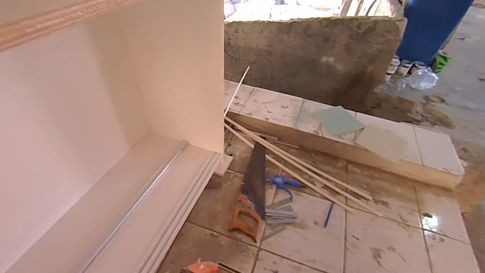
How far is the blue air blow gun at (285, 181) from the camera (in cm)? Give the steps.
Edge pixels: (269, 178), (292, 197)
Actual size ≈ 13.4 cm
Size in pixels = √((292 − 269)² + (197 − 178)²) = 30 px
Focal length ≈ 240 px
Distance from the camera = focal length × actual size / size in pixels = 240 × 13.4 / 30 = 107.2 cm
